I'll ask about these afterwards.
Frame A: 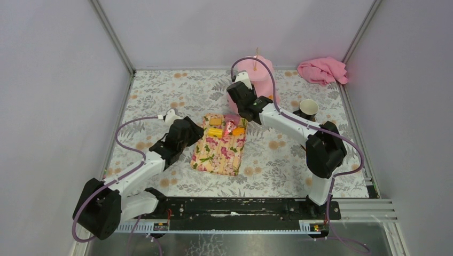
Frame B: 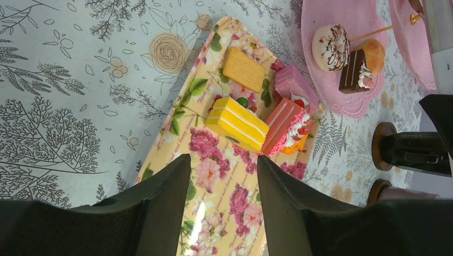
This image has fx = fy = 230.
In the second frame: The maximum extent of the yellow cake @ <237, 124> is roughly 67 millimeters.
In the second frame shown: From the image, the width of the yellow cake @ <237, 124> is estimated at 34 millimeters.
